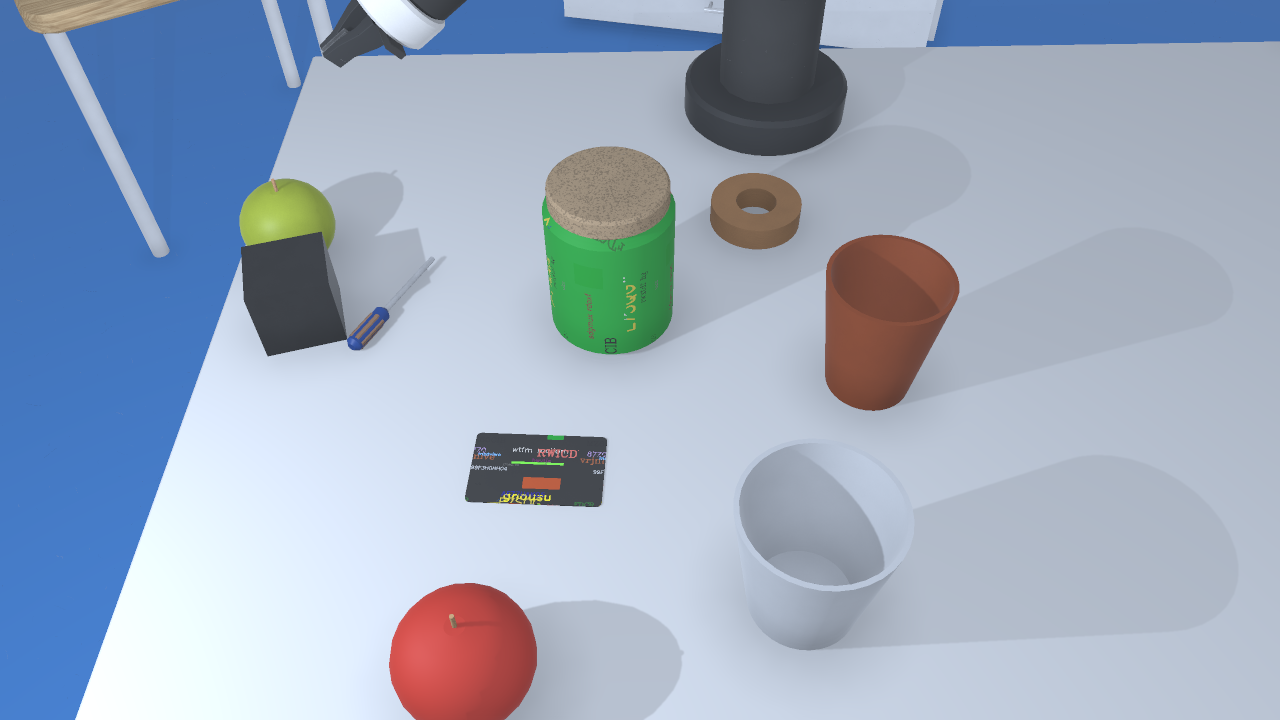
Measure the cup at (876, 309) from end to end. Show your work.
Real span ≈ 11.2 cm
Opposite edges: (832, 391), (914, 240)
Span in pixels = √((914 − 832)² + (391 − 240)²) = 172 px
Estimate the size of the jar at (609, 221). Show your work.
Real span ≈ 14.0 cm
Opposite edges: (609, 146), (609, 353)
Span in pixels = 353 − 146 = 207 px
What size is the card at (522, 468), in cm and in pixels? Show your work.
Real span ≈ 8.5 cm
Opposite edges: (471, 467), (603, 472)
Span in pixels = √((603 − 471)² + (472 − 467)²) = 132 px
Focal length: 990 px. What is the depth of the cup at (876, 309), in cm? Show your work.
Distance = focal length × real span ÷ span in pixels = 990 × 11.2 ÷ 172 = 64.5 cm
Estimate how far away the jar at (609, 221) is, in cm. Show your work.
Distance = focal length × real span ÷ span in pixels = 990 × 14.0 ÷ 207 = 67.0 cm
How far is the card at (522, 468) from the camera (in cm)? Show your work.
Distance = focal length × real span ÷ span in pixels = 990 × 8.5 ÷ 132 = 63.8 cm
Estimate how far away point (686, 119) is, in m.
0.890
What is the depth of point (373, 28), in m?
0.758
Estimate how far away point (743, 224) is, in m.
0.766
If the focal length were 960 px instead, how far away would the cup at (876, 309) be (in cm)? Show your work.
Distance = focal length × real span ÷ span in pixels = 960 × 11.2 ÷ 172 = 62.5 cm
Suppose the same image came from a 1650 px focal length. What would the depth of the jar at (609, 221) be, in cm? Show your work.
Distance = focal length × real span ÷ span in pixels = 1650 × 14.0 ÷ 207 = 111.6 cm
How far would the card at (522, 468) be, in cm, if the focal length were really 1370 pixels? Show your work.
Distance = focal length × real span ÷ span in pixels = 1370 × 8.5 ÷ 132 = 88.2 cm
